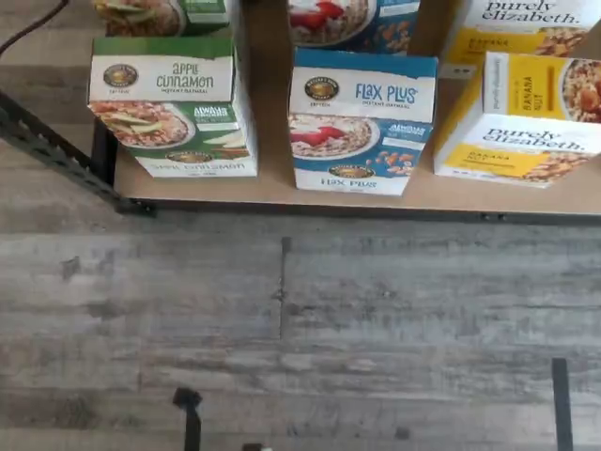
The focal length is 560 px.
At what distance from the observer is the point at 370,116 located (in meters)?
0.477

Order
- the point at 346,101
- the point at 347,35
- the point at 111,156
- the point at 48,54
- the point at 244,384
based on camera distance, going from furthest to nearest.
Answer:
the point at 48,54 > the point at 244,384 > the point at 111,156 > the point at 347,35 > the point at 346,101

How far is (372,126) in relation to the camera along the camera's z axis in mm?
493

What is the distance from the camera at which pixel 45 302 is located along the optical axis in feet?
2.449

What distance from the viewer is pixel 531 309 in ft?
2.368

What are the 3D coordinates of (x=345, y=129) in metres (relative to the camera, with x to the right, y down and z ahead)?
(0.033, -0.095, 0.503)

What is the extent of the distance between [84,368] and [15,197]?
0.823 ft

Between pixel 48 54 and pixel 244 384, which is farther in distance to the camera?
pixel 48 54

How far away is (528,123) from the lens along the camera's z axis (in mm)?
491

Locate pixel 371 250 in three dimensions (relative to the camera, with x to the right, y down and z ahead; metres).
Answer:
(0.083, 0.019, 0.740)

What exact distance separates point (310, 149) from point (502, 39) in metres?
0.237

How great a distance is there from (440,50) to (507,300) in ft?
1.050

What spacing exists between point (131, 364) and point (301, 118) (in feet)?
1.385

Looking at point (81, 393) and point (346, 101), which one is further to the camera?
point (81, 393)

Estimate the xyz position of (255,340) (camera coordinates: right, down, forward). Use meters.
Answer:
(-0.068, 0.134, 0.726)

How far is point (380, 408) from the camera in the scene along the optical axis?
2.320 feet

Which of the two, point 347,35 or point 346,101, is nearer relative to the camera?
point 346,101

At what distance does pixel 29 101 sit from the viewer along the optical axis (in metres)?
0.797

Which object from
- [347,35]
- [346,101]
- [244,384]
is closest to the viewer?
[346,101]

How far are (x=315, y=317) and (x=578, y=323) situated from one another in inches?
13.02

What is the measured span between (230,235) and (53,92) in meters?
0.326

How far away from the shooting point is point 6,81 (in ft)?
2.640

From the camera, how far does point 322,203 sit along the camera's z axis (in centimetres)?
67.5
